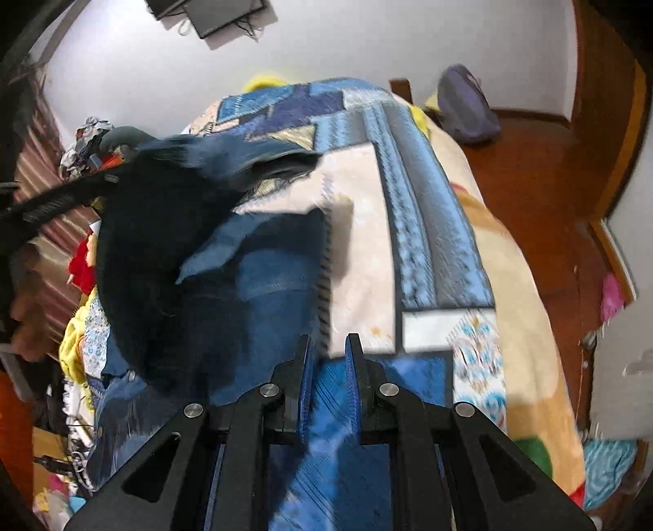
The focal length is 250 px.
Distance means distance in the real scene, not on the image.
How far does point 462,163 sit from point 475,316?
355 mm

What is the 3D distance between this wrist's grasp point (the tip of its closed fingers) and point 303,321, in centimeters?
6.5

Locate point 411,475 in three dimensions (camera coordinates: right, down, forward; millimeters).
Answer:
(19, 46, 42)

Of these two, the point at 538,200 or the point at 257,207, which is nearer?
the point at 257,207

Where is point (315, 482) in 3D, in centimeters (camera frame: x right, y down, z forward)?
(-0.9, 14.2, 12.8)

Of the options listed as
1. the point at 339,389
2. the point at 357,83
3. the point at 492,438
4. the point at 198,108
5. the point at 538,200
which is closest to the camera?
the point at 492,438

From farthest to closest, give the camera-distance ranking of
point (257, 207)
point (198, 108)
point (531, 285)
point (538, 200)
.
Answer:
point (198, 108) > point (538, 200) > point (257, 207) > point (531, 285)

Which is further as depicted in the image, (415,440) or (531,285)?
(531,285)

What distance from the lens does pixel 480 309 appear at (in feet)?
0.564

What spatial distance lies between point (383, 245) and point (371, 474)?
0.600 ft

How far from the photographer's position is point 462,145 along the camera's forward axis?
3.518ft

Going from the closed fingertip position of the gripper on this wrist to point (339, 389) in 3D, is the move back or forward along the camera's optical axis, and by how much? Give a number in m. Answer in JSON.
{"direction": "forward", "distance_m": 0.040}

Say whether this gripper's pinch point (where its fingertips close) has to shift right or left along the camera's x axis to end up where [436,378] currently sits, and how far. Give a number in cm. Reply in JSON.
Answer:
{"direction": "right", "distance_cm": 7.5}

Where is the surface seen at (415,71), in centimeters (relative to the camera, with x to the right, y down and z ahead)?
(48.8, -115.8, 101.1)

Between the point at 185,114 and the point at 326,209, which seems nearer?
the point at 326,209

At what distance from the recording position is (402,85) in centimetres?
63.7

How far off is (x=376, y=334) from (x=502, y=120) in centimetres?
177.1

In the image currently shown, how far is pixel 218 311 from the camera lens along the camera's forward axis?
0.207m

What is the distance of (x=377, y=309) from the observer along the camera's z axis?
190mm

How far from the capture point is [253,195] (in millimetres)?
346

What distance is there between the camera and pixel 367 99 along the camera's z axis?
0.412 meters

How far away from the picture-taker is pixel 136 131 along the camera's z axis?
1.103 metres

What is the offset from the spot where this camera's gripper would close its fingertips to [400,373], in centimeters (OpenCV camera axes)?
(5.0, 3.3, 3.5)

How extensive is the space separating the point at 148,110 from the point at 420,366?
1983mm

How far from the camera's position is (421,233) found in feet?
0.694

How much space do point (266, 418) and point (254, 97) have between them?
0.830m

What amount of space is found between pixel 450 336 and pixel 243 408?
0.154 meters
